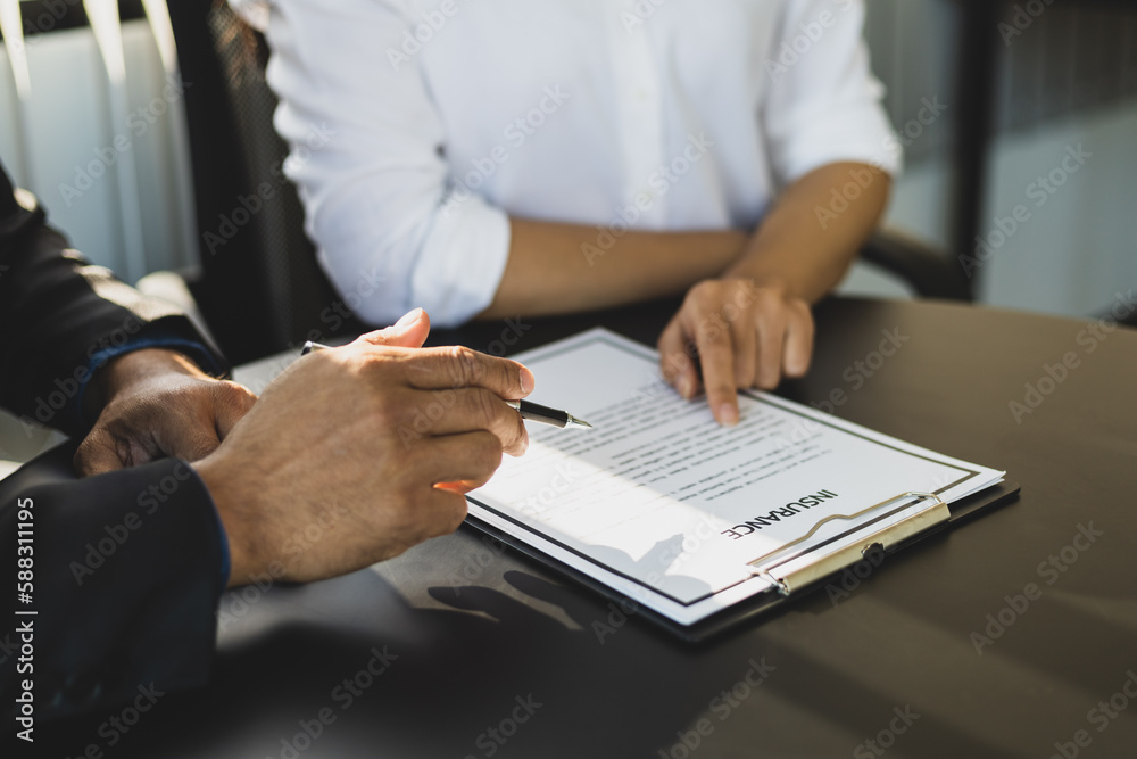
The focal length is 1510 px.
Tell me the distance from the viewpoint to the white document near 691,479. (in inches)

29.5 inches or so.

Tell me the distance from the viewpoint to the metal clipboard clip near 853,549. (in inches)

26.8 inches or so.

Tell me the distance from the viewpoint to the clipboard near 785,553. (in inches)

26.9 inches or so.

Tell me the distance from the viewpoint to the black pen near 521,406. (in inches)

29.1 inches or so.

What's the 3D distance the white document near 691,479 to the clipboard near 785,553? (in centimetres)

That's roughly 8.0 centimetres.

